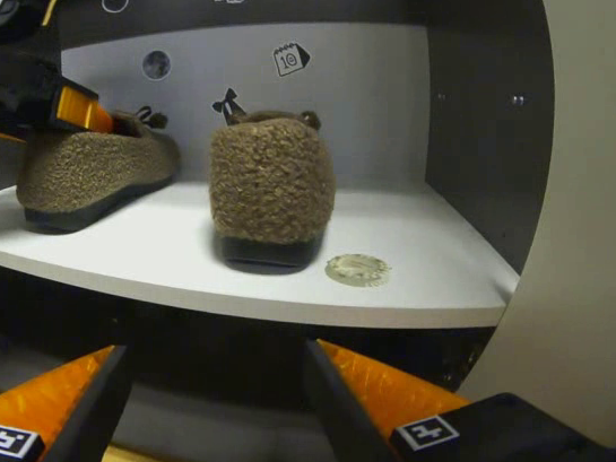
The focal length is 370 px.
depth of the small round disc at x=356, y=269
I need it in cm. 20.2 centimetres
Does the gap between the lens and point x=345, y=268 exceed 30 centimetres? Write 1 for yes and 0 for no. 0
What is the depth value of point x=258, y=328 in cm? 42.9 centimetres
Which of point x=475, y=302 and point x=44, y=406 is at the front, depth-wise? Point x=44, y=406
